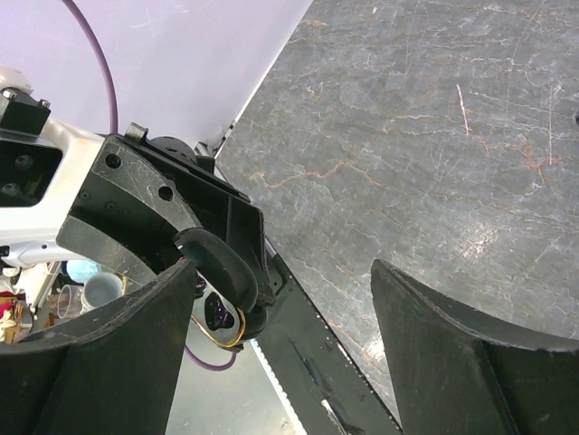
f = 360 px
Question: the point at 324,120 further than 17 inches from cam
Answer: Yep.

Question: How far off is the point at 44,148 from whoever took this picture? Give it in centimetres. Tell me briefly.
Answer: The point at 44,148 is at a depth of 19.1 centimetres.

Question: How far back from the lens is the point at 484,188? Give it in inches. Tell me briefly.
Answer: The point at 484,188 has a depth from the camera of 15.0 inches.

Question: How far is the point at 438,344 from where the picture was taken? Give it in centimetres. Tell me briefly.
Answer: In this image, the depth of the point at 438,344 is roughly 8.5 centimetres.

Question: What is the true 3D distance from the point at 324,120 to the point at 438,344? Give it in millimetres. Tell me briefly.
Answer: The distance from the point at 324,120 to the point at 438,344 is 505 millimetres.

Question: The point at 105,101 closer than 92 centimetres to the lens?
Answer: Yep.

